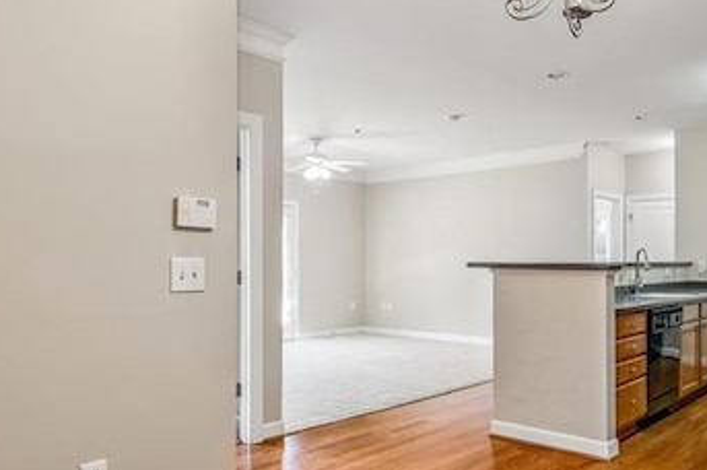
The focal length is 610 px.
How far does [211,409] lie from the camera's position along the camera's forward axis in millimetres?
2268

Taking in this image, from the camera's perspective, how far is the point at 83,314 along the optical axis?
2010 mm

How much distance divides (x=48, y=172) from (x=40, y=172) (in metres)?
0.02

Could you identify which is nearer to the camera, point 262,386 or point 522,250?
point 262,386

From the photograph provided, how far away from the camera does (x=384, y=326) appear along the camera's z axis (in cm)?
943

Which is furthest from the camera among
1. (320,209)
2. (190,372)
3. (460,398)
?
(320,209)

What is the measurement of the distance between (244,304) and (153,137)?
6.18 ft

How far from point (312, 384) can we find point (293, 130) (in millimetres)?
2714

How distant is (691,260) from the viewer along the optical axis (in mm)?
5669

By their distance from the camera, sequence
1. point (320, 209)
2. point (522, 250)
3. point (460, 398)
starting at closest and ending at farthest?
point (460, 398), point (522, 250), point (320, 209)

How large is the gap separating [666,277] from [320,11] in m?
4.02

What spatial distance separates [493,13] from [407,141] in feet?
12.3

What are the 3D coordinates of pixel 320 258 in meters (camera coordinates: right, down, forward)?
(-0.42, 0.36, 9.14)

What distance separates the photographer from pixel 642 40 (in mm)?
3608

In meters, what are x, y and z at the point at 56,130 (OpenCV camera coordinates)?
(-0.83, -0.30, 1.99)

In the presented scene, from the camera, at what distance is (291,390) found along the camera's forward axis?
5396mm

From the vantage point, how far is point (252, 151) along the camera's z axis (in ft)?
12.9

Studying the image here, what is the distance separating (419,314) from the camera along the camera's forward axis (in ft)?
29.1

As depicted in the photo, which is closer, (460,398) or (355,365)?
(460,398)

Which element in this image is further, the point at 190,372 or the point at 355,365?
the point at 355,365

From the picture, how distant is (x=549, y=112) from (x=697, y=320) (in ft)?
7.73

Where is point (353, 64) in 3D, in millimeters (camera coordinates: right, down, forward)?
(33, -1193, 4453)

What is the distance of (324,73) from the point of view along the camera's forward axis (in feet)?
15.4
